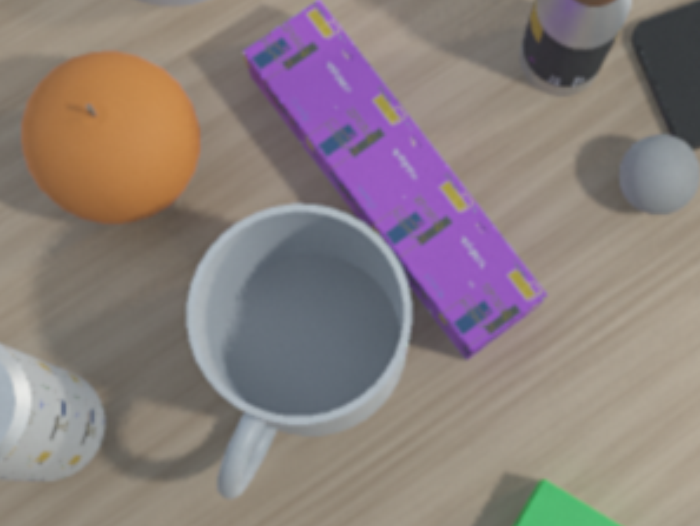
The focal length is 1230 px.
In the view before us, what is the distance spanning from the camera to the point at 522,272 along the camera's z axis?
0.57 metres

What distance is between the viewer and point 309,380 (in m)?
0.60

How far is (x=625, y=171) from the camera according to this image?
23.27 inches

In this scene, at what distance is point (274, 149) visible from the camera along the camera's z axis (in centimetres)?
62.6

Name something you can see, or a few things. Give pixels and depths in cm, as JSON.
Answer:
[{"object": "bottle", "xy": [578, 12], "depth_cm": 53.6}, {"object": "box", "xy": [392, 178], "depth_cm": 58.4}]

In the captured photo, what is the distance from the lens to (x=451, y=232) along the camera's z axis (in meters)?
0.58
